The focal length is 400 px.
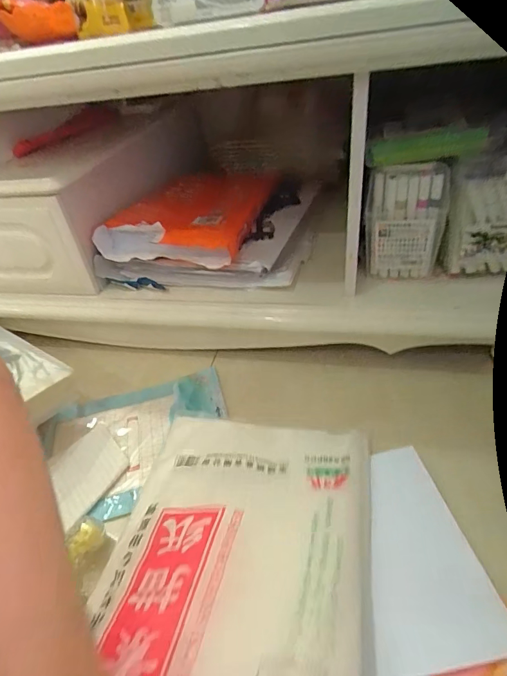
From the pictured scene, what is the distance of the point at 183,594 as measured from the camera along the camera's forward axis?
344 mm

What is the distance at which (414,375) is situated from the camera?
60.7cm

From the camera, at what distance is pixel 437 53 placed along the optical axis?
1.224ft

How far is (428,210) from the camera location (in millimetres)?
543

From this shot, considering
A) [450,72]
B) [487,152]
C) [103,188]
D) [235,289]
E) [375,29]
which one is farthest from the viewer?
[103,188]

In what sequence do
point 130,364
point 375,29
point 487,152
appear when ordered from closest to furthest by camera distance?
point 375,29 → point 487,152 → point 130,364

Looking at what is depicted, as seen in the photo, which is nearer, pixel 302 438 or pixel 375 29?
pixel 375 29

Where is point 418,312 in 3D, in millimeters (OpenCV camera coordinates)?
(224, -35, 547)

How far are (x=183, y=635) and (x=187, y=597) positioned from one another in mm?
29

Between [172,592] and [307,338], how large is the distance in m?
0.378

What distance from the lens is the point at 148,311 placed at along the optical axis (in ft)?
2.115

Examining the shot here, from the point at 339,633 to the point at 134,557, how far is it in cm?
21.0

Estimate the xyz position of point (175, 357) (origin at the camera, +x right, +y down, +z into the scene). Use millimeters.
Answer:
(-137, 34, 705)

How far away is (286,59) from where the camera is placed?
1.293 feet

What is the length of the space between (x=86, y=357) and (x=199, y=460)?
0.345 metres

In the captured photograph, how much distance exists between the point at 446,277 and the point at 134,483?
0.521 m

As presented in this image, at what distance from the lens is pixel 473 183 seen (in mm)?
513

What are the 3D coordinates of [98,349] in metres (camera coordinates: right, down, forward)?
(-0.286, 0.022, 0.741)

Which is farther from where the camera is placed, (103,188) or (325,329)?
(103,188)

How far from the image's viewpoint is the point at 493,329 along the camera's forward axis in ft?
1.714

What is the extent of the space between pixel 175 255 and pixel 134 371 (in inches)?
8.70

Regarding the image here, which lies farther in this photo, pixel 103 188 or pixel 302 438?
pixel 103 188

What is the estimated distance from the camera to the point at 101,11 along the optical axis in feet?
2.390
